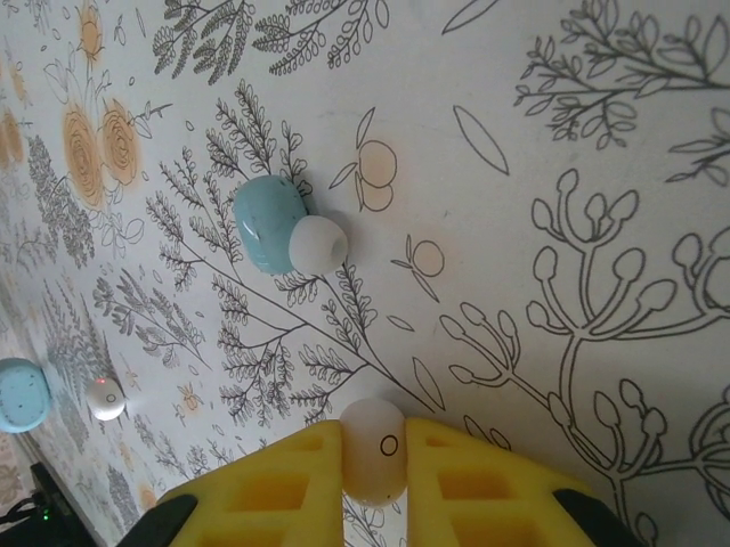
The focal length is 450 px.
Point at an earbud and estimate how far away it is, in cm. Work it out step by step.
Location: (374, 458)
Edges: (370, 398), (377, 506)
Span in the image = √((377 − 370)² + (506 − 398)²) = 108 px
Physical span ≈ 2.1 cm
Distance from the camera = focal length × physical span ÷ span in the image = 450 × 2.1 ÷ 108 = 8.8 cm
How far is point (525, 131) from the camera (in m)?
0.065
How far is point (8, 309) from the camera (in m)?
0.400
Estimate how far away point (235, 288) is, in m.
0.129
